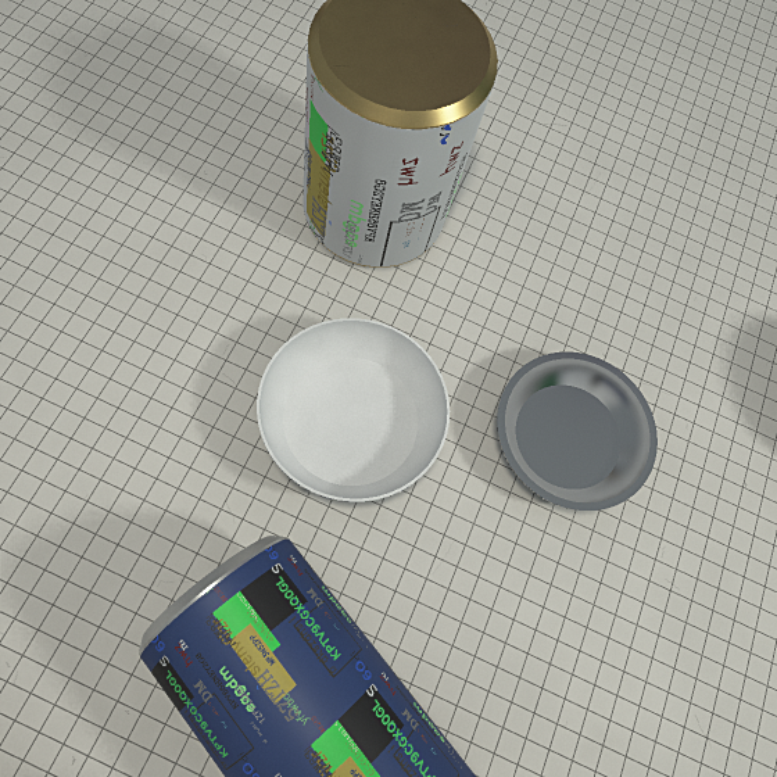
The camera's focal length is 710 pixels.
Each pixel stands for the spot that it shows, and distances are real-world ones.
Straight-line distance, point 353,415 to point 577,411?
4.3 inches.
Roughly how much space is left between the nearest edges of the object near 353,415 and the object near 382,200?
1.6 inches.
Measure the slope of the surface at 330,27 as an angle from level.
0°.
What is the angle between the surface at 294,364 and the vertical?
35°.
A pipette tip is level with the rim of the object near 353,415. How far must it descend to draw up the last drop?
0.8 inches.
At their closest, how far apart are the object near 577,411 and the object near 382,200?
3.1 inches.
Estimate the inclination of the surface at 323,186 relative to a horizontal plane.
90°.
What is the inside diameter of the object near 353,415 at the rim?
3.2 inches.
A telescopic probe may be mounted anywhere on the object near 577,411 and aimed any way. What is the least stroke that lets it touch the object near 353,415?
1.0 inches.
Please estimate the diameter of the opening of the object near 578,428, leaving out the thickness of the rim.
2.7 inches.
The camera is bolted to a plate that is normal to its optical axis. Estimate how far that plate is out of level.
22°.
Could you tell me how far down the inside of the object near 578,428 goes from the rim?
0.5 inches.
